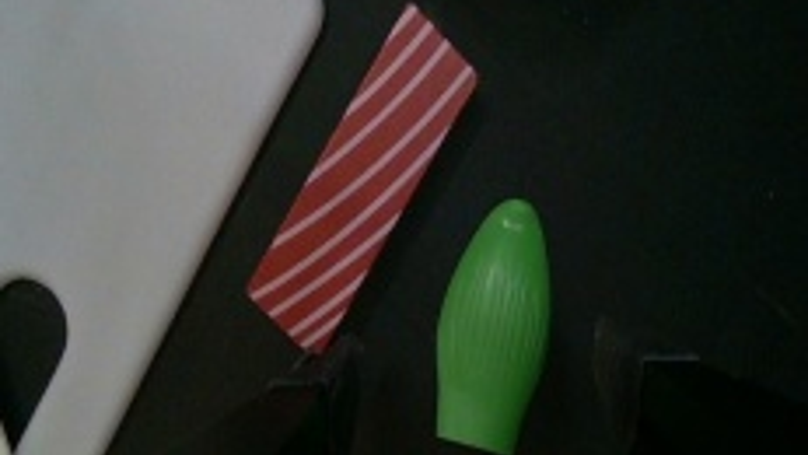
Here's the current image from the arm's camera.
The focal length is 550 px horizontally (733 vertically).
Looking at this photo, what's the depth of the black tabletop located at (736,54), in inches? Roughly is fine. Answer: 7in from the camera.
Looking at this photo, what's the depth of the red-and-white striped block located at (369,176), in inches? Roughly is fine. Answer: About 6in from the camera.
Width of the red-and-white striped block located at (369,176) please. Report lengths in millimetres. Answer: Approximately 25mm.
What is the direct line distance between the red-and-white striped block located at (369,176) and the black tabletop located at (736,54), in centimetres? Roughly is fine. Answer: The distance is about 12cm.
